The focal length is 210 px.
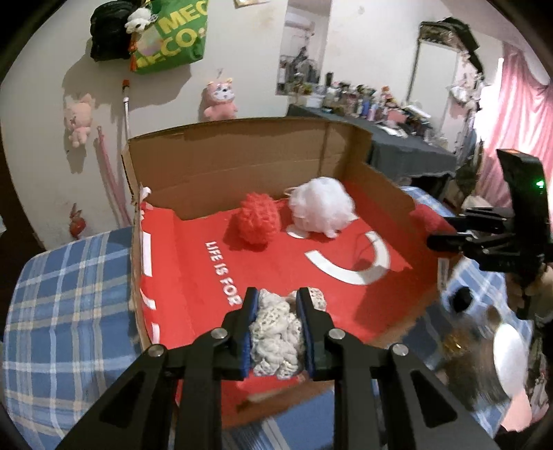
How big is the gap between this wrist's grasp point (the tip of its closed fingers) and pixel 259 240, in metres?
0.127

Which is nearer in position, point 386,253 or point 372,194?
point 386,253

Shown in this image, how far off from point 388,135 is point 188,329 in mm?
1132

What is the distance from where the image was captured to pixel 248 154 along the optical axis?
268 mm

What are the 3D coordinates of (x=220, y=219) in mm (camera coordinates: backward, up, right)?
(-298, 30, -82)

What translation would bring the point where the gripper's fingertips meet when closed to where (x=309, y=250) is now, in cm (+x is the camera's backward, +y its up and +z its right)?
(-14.3, 2.2, 4.3)

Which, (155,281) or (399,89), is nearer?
(155,281)

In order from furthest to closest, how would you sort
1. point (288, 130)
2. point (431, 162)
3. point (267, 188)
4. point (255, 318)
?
point (431, 162)
point (267, 188)
point (288, 130)
point (255, 318)

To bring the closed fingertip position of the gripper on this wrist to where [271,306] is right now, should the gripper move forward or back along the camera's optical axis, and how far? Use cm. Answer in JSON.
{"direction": "back", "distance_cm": 3.0}

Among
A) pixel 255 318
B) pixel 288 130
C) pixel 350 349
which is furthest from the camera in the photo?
pixel 288 130

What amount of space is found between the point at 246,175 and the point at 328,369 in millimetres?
270

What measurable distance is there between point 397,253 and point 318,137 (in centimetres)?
21.7

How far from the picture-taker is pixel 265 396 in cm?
13.8

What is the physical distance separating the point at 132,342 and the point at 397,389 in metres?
0.221

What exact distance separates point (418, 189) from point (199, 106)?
3.430 feet

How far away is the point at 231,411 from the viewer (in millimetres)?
123

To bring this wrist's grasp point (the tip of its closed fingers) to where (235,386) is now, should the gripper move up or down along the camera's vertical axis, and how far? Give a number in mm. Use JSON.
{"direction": "down", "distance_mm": 88}

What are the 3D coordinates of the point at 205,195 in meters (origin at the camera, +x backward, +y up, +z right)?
(-0.278, 0.063, -0.099)

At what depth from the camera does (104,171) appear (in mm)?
832

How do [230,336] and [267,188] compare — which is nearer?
[230,336]

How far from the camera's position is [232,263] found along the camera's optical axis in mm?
246

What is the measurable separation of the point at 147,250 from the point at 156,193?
85 millimetres

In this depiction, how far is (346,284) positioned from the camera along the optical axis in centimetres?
24.0

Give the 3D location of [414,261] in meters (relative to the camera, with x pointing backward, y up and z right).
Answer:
(-0.272, -0.031, 0.209)

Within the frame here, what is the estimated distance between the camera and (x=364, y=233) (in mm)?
316

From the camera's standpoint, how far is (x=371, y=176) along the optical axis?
1.071 feet

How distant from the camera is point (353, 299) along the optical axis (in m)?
0.225
